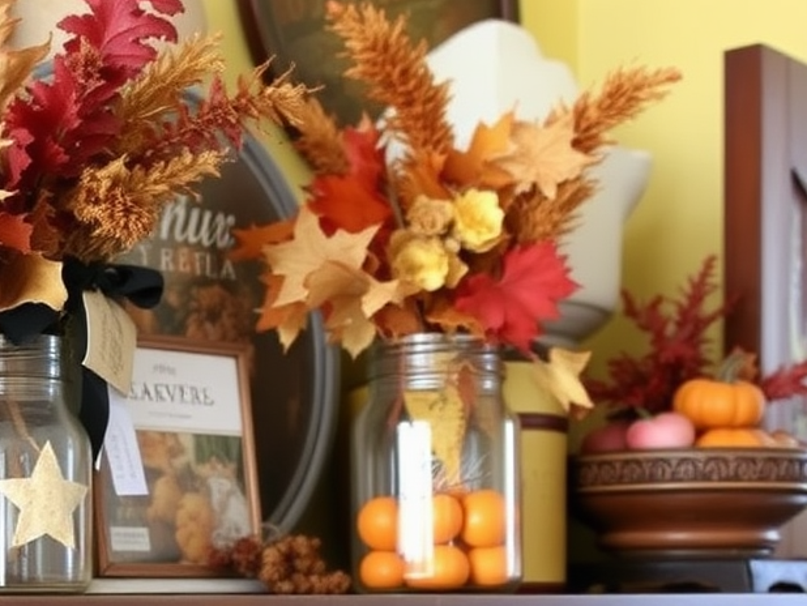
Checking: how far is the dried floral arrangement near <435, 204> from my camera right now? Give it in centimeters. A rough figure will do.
146
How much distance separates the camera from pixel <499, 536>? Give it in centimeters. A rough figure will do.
148
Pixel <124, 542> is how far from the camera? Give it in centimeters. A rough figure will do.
146
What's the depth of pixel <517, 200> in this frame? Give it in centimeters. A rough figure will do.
147
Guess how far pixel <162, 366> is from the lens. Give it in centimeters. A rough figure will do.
149
